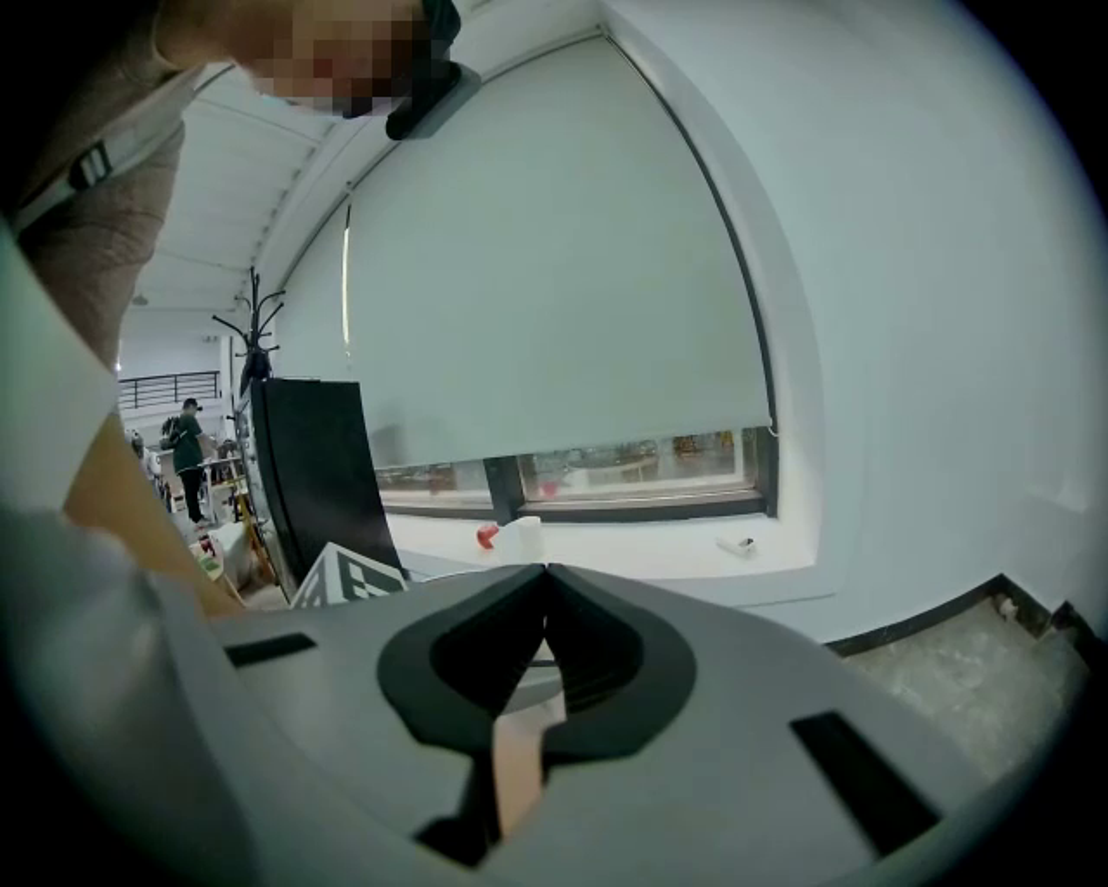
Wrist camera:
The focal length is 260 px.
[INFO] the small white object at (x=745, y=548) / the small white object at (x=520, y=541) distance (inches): 23.5
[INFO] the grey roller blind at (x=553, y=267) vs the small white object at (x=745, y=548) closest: small white object
